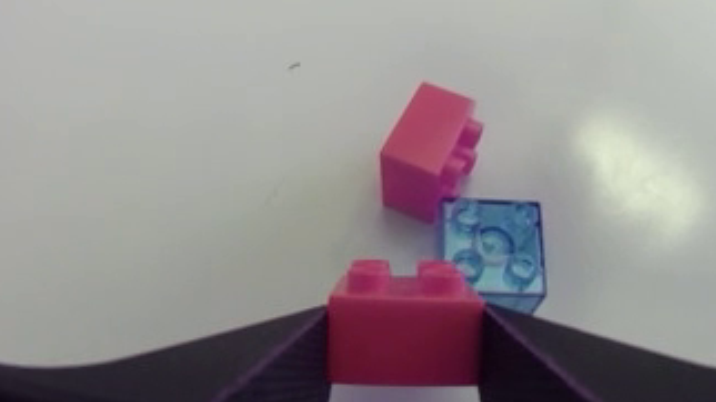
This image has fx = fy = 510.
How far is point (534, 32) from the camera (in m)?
0.221
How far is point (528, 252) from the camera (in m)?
0.144
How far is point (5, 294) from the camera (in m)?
0.152
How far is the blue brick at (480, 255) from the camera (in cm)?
15.2
